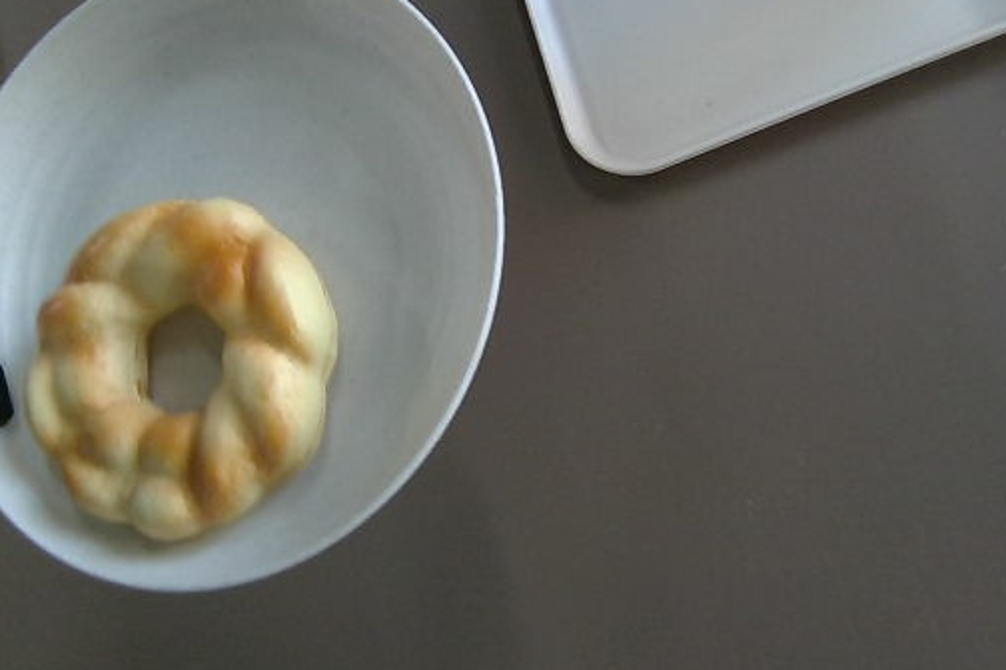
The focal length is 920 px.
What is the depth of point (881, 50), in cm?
39.1
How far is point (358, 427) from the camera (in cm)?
20.7
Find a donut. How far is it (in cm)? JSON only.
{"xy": [174, 475], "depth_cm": 20.5}
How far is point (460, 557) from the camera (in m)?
0.41
